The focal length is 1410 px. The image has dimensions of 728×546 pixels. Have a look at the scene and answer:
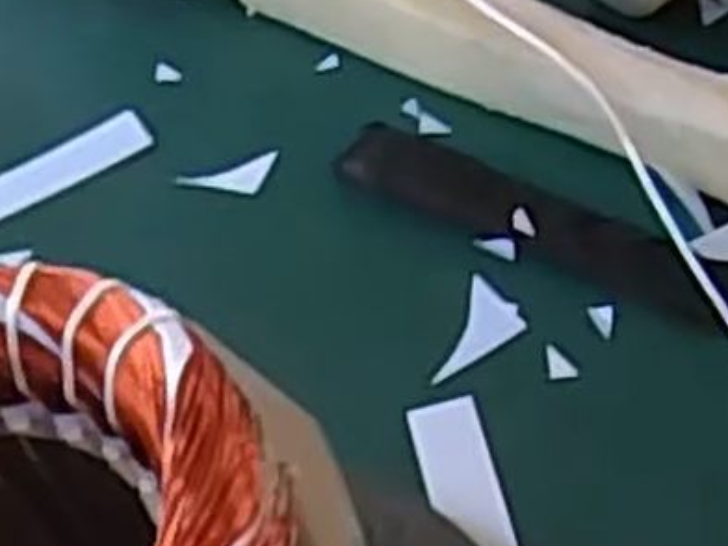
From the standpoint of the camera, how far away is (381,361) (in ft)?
1.479

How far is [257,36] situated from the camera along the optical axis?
575 millimetres

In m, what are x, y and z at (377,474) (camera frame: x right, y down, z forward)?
(0.005, 0.060, 0.421)

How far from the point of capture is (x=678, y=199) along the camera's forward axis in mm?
455

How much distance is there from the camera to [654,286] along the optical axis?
442 mm

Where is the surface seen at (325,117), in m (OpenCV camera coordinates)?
(-0.013, -0.057, 0.533)

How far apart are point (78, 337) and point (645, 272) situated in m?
0.215

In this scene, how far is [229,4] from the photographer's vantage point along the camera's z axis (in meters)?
0.591

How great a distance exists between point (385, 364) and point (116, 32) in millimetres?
211

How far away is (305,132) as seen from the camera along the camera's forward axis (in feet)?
1.738

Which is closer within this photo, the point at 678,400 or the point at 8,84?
the point at 678,400

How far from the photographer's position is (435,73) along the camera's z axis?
0.508 meters

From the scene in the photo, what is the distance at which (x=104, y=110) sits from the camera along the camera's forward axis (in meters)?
0.553

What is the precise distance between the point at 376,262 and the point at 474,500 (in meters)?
0.102

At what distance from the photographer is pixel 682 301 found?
435mm

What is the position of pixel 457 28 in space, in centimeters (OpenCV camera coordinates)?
(3.3, -8.5, 49.8)

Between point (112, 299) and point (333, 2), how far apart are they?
10.40 inches

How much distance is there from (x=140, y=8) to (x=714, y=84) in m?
0.252

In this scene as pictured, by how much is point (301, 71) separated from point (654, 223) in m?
0.167

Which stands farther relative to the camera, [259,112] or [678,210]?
[259,112]
